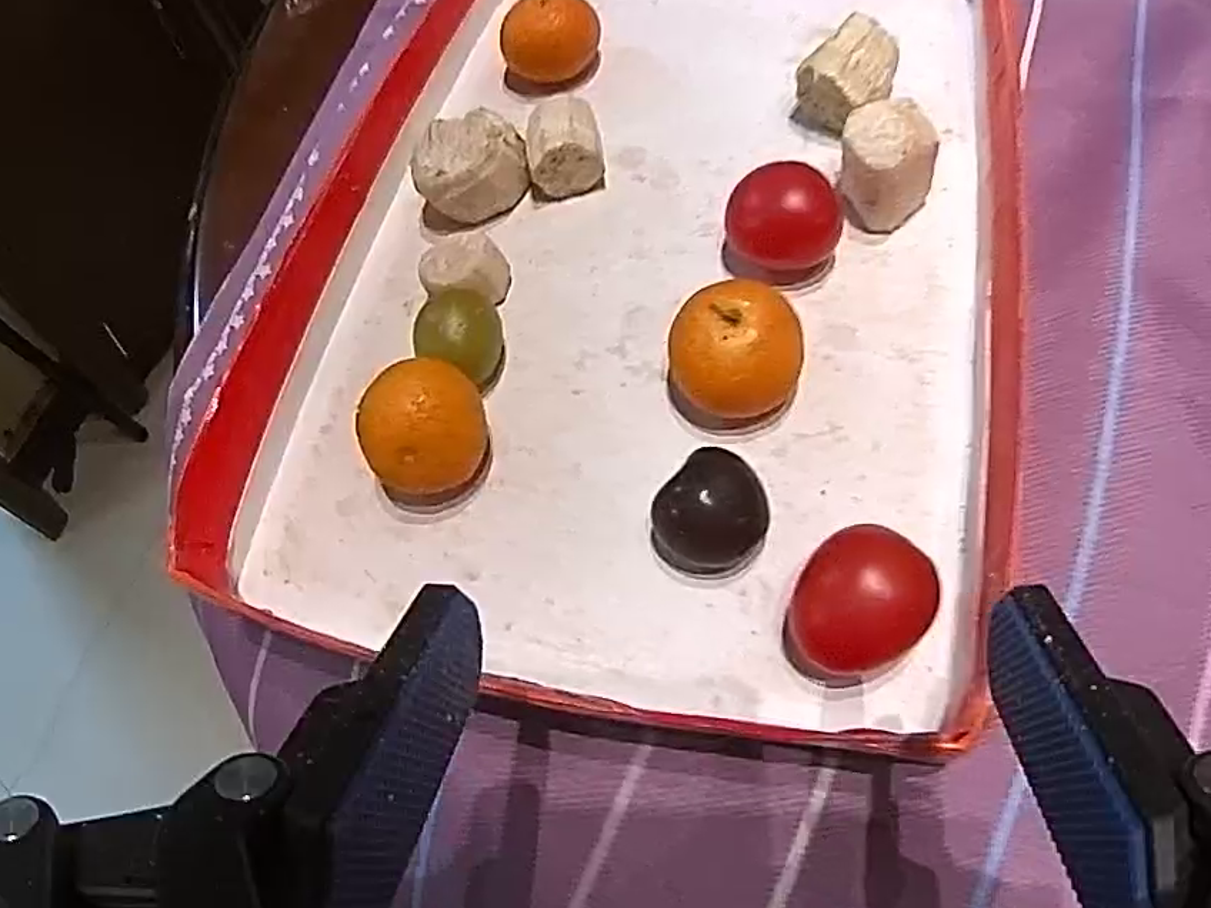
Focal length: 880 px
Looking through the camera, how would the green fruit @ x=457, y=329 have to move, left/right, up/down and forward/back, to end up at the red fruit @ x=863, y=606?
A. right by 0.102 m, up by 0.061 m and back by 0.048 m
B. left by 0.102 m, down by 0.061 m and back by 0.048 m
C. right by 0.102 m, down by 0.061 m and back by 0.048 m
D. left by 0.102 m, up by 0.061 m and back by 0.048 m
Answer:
C
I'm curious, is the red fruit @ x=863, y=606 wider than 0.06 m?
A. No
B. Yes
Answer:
A
